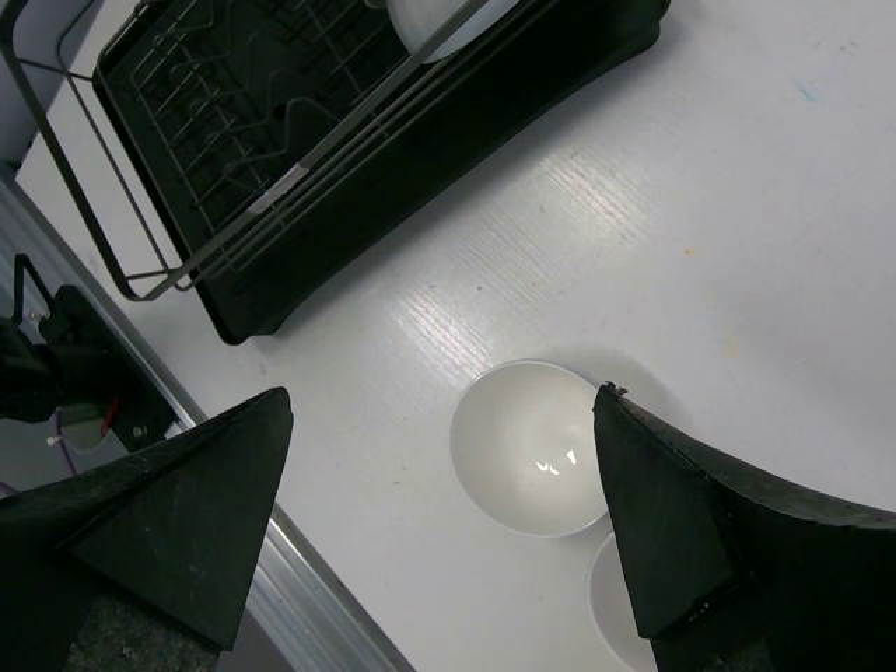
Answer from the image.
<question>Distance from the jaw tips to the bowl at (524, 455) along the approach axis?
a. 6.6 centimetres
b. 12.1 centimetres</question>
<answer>b. 12.1 centimetres</answer>
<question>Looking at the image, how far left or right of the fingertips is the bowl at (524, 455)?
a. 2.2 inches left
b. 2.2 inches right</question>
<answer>b. 2.2 inches right</answer>
